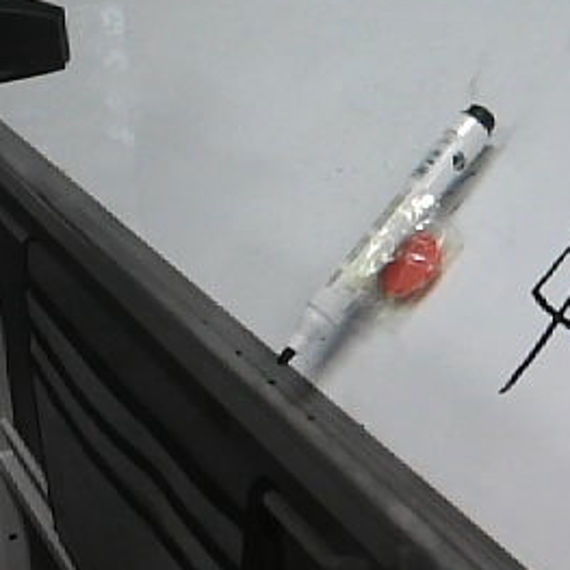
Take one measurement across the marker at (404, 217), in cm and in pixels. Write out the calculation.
Real size ≈ 12.8 cm
Edges: (292, 359), (489, 112)
Size in the image = √((489 − 292)² + (359 − 112)²) = 316 px
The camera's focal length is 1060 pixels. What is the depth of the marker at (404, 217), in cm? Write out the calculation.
Distance from the camera = focal length × real size ÷ size in the image = 1060 × 12.8 ÷ 316 = 42.9 cm
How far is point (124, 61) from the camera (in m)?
0.67
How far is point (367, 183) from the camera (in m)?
0.47
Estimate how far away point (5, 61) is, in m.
0.38
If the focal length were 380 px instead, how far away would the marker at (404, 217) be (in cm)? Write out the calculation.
Distance from the camera = focal length × real size ÷ size in the image = 380 × 12.8 ÷ 316 = 15.4 cm
